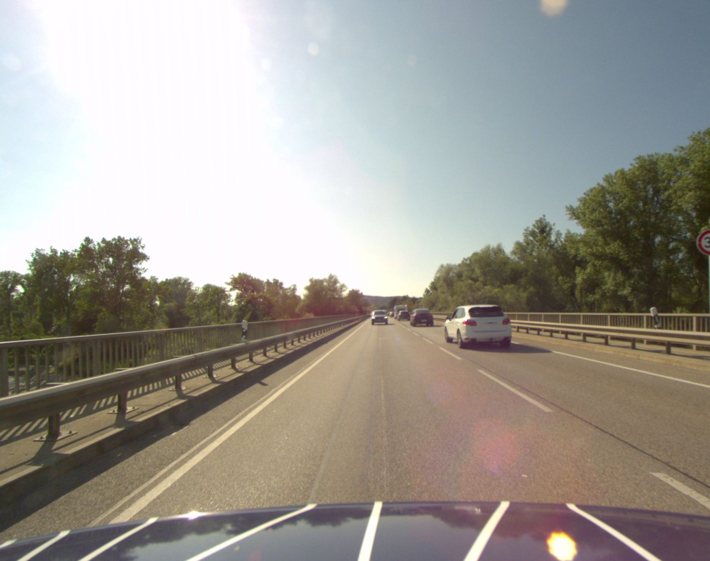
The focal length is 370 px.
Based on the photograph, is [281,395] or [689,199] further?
[689,199]

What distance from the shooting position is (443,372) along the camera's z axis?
9.63 metres

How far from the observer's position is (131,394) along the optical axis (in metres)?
5.28

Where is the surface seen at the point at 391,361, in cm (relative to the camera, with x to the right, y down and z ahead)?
(124, 269, 1220)

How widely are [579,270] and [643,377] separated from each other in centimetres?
8041

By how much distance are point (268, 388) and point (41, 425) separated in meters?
4.80

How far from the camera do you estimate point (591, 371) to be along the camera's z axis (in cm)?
869

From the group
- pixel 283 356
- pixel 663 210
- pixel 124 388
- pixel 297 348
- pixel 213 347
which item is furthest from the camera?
pixel 663 210

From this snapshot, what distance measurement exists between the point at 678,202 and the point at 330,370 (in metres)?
66.2

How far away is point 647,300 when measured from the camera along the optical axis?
6314cm

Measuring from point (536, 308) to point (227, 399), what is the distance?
206 feet

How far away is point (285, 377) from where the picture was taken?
9.87 meters

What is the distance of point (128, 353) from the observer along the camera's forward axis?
749cm

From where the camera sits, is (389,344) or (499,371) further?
(389,344)

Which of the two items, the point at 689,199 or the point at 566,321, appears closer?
the point at 566,321

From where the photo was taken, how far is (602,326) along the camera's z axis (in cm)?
1365

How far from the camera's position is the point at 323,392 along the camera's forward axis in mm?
7749

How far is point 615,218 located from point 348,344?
64962 mm

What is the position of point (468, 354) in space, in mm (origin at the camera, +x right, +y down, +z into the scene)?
(4180, 2711, 13221)

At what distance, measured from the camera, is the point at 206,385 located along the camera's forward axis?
8.13m

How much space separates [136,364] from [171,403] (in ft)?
5.60

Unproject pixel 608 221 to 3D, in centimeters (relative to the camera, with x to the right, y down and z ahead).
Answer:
(4447, -1008, 6378)

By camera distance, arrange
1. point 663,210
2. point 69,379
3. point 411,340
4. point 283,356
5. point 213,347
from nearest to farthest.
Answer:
point 69,379 → point 213,347 → point 283,356 → point 411,340 → point 663,210
